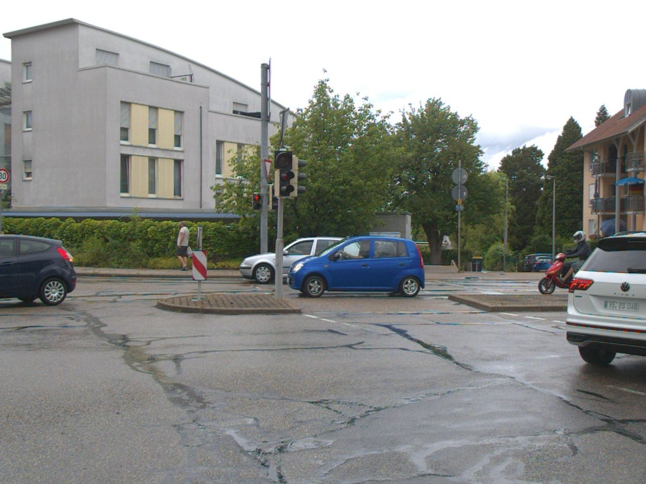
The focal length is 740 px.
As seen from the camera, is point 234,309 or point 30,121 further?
point 30,121

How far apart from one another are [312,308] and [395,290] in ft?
11.2

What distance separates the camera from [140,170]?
137ft

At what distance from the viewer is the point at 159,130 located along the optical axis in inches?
1695

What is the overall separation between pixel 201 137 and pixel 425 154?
1464 cm

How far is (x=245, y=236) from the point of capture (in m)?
29.3

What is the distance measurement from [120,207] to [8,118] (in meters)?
16.4

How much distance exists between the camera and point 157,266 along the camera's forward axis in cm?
2940

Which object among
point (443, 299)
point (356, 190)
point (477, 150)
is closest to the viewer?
point (443, 299)

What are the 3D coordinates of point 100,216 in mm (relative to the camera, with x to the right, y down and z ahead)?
(-11726, -1263, 38996)

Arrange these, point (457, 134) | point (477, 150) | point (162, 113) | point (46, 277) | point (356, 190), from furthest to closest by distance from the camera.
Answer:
point (457, 134) → point (477, 150) → point (162, 113) → point (356, 190) → point (46, 277)

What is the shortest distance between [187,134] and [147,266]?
1664 centimetres

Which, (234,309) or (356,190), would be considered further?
(356,190)

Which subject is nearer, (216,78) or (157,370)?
(157,370)

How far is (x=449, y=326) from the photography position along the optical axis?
505 inches

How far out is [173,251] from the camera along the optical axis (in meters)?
29.7

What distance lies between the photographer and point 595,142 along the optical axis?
2338 inches

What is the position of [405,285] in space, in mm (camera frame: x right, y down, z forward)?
(2043, 1035, 18243)

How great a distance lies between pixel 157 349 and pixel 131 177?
108ft

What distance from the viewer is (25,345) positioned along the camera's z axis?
34.6ft

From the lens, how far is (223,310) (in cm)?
1435

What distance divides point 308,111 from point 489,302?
47.1 feet

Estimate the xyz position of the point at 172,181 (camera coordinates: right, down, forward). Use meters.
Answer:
(-8.96, -3.46, 43.86)
